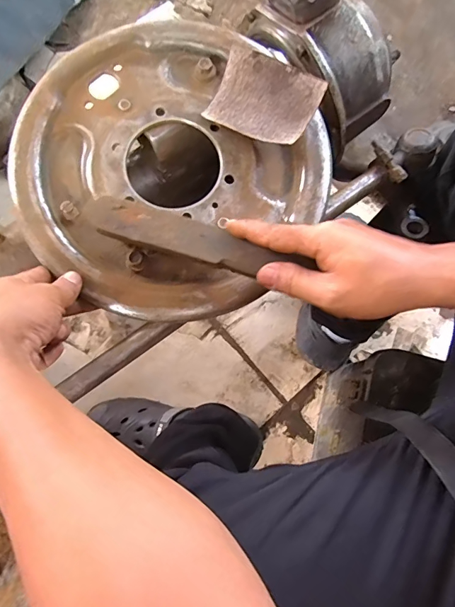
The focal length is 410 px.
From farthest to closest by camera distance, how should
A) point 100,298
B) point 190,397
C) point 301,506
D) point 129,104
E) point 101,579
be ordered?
point 190,397, point 129,104, point 100,298, point 301,506, point 101,579

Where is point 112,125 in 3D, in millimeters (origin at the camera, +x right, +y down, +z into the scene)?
(-113, -176, 399)

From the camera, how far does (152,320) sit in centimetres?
36.8

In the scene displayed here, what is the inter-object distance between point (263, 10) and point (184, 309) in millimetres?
334

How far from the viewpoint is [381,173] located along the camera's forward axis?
42.1 cm

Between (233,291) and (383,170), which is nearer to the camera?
(233,291)

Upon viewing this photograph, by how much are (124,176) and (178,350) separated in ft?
1.25

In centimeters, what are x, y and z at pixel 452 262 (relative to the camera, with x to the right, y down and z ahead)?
(15.2, -2.8, 27.7)

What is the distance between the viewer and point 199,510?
21.2 centimetres

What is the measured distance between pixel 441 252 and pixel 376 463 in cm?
16.3

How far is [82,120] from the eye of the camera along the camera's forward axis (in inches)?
15.78

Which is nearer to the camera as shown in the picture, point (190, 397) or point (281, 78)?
point (281, 78)

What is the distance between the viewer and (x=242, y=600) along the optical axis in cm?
17.8

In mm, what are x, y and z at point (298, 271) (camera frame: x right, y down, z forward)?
(53, -24, 305)

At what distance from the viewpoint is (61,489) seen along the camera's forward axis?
0.638ft

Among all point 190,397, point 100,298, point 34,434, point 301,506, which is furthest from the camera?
point 190,397

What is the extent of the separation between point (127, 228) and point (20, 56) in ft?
1.95

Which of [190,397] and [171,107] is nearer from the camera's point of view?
[171,107]

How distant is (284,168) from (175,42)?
0.17m

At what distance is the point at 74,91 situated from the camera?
15.86 inches

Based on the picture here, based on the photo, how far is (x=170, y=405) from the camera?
684 mm

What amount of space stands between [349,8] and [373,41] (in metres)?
0.04

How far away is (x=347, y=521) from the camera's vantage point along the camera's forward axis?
0.28 meters
